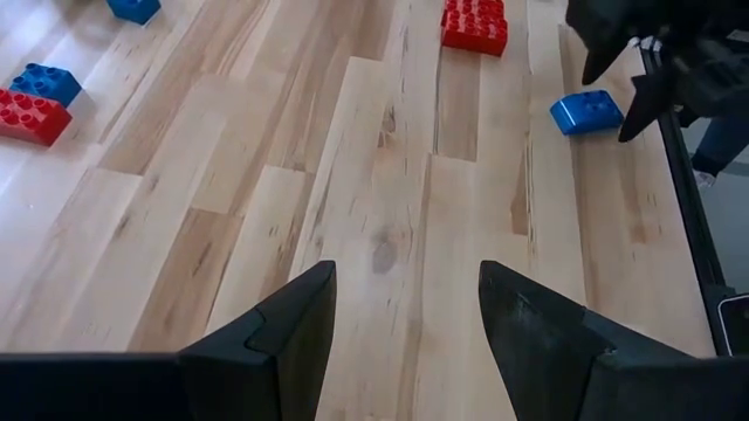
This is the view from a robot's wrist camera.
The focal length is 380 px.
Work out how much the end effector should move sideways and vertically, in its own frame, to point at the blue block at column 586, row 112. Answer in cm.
right 18.2 / up 2.5
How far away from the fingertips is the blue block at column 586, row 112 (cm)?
31.9
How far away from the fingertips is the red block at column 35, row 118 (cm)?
33.7
